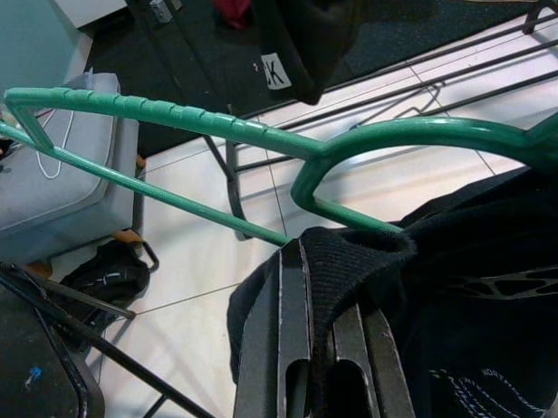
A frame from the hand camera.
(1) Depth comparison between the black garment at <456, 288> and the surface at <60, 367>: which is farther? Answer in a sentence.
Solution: Of the black garment at <456, 288> and the surface at <60, 367>, the camera is farther from the surface at <60, 367>.
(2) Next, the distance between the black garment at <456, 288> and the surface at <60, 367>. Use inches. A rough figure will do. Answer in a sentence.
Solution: Going straight from the black garment at <456, 288> to the surface at <60, 367> covers 25 in.
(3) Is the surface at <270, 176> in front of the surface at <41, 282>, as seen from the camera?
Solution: no
